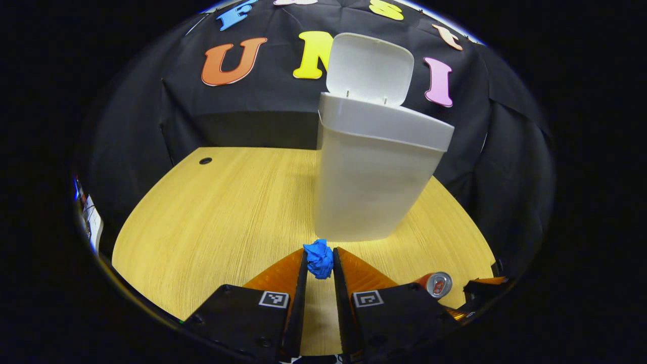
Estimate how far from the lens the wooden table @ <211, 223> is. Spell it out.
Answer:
Two hundred seventy-one millimetres
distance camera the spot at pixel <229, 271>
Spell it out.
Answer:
Two hundred millimetres
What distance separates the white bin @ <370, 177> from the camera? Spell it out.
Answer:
One hundred ninety millimetres
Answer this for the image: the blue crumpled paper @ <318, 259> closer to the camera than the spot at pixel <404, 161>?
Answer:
Yes
